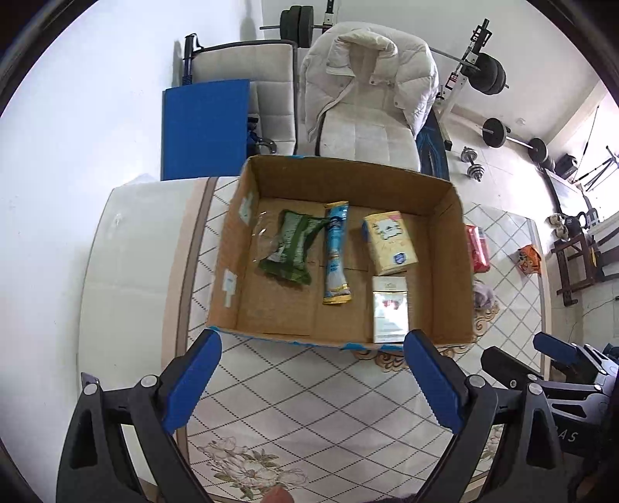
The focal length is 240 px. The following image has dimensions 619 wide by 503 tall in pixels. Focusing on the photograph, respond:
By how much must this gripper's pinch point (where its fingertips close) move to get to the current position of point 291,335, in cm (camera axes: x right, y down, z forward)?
(-3.3, 7.9, 22.5)

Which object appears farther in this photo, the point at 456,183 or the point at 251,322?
the point at 456,183

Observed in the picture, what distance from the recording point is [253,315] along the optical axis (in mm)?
361

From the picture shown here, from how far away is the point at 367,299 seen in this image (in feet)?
1.240

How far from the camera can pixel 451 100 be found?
1.291 m

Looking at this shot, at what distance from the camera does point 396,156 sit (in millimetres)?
862

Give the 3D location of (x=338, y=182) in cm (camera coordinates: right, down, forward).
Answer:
(4.3, -13.2, 37.1)

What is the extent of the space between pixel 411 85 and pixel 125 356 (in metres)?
1.323

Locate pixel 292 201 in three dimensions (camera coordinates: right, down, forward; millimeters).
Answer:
(-37, -113, 423)

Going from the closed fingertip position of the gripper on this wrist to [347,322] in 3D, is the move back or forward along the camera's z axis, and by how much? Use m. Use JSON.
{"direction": "forward", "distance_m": 0.234}

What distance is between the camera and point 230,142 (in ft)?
2.244

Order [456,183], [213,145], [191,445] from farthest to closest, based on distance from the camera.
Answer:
[456,183] → [213,145] → [191,445]

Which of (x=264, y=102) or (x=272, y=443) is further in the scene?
(x=264, y=102)

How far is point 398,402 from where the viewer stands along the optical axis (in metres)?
0.333

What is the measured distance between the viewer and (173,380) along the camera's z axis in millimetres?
69

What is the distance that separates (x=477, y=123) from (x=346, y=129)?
1.932m

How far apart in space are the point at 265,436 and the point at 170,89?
98.4cm

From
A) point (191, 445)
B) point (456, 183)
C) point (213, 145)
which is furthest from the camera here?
point (456, 183)

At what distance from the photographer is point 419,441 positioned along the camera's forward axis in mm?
306

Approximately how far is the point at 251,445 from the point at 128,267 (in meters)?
0.418

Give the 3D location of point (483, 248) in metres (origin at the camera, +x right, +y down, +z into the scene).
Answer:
(0.353, -0.030, 0.393)

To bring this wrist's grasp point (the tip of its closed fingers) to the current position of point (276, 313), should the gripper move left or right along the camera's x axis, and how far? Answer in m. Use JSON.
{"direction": "left", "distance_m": 0.058}

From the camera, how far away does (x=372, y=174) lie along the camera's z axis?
341mm

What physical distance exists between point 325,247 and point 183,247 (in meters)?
0.267

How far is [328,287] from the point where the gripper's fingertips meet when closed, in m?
0.240

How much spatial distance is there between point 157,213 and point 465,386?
0.551m

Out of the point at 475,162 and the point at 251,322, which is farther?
the point at 475,162
